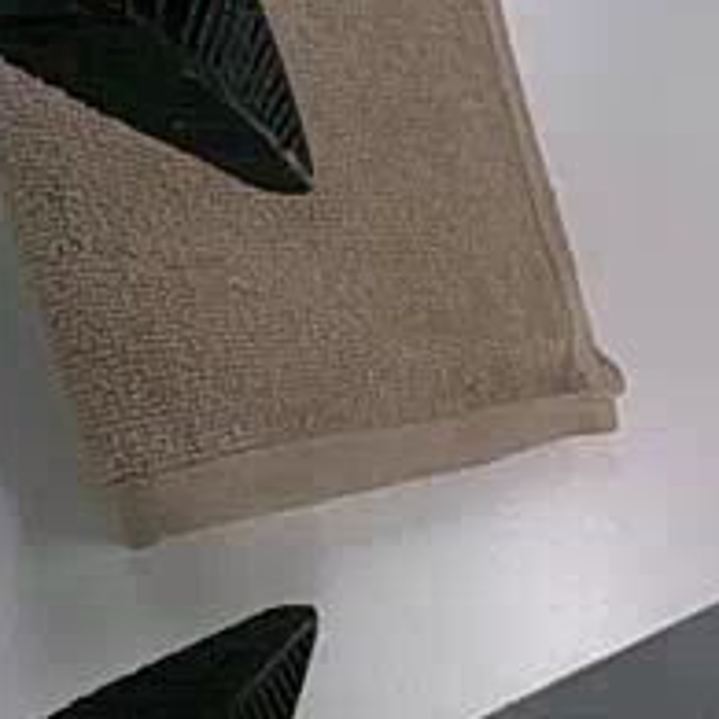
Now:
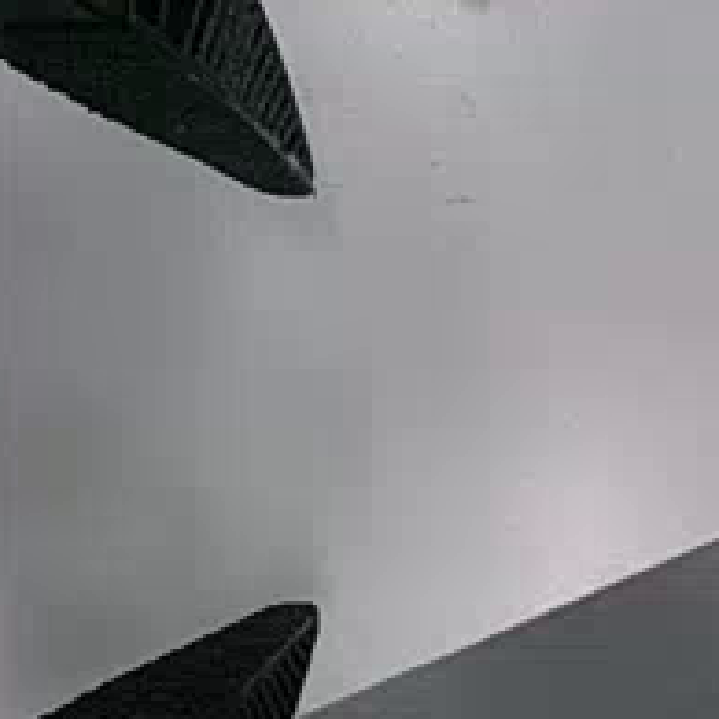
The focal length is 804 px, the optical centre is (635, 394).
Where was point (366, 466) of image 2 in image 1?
[313, 557]
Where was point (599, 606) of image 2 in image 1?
hidden
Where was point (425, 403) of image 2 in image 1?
[378, 488]
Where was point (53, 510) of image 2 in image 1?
out of view
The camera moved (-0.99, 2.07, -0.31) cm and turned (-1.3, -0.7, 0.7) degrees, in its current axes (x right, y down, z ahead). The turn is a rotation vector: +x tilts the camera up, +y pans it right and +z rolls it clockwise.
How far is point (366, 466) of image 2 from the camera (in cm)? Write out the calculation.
Same point in image 1: (313, 557)
Lens distortion: small
With the camera's turn undone = (313, 557) rotated by (1.3, 0.7, -0.7) degrees = (328, 541)
Parallax in y = 541 − 466 = 75 px
Pixels from centre = 541 − 394 = 147 px
Depth = (focal length × move down − pixels from centre × move ahead) / parallax = (804 × 2.07 − 147 × (-0.31)) / 75 = (1664.28 − (-45.57)) / 75 = 1709.85 / 75 = 22.8 cm
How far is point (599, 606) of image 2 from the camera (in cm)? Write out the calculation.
Same point in image 1: hidden, so can't triangulate
Depth by eye ≈ 131.6 cm
